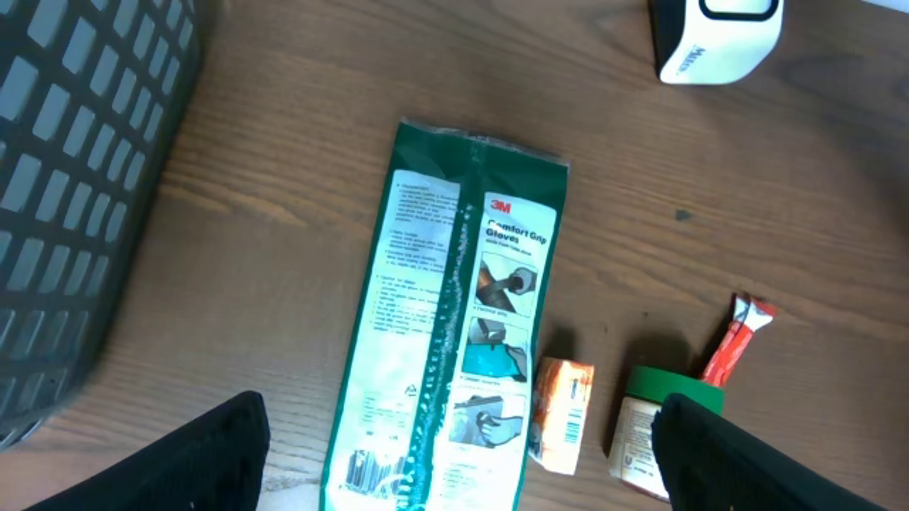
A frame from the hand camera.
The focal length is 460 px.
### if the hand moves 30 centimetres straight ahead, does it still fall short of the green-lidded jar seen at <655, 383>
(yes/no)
no

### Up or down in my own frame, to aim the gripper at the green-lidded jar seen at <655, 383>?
down

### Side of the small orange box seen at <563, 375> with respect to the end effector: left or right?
right

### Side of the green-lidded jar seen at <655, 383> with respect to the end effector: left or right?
right

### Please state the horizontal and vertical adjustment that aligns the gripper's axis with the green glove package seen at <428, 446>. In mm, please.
20 left, 180 down

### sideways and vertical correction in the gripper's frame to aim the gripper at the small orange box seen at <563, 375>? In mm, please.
74 right, 145 down

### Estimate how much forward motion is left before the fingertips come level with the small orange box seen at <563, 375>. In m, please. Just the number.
0.183

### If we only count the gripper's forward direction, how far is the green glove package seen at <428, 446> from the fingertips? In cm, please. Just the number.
15.1

